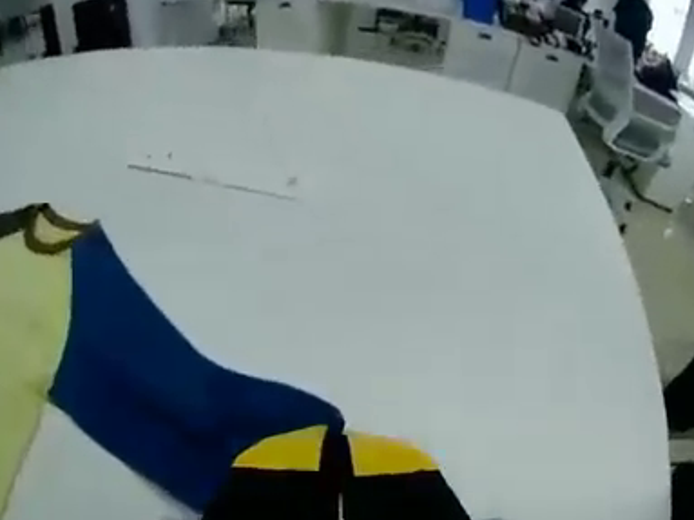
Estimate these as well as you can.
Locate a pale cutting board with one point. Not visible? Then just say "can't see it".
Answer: can't see it
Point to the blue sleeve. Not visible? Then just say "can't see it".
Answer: (173, 386)
